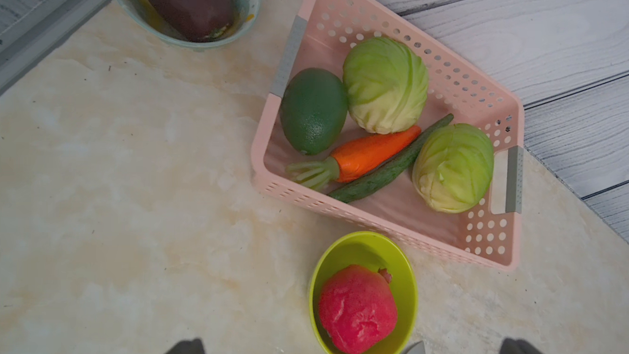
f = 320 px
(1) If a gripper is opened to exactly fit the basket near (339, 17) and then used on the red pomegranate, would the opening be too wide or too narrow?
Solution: Too wide
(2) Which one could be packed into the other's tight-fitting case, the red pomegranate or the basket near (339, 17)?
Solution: The red pomegranate
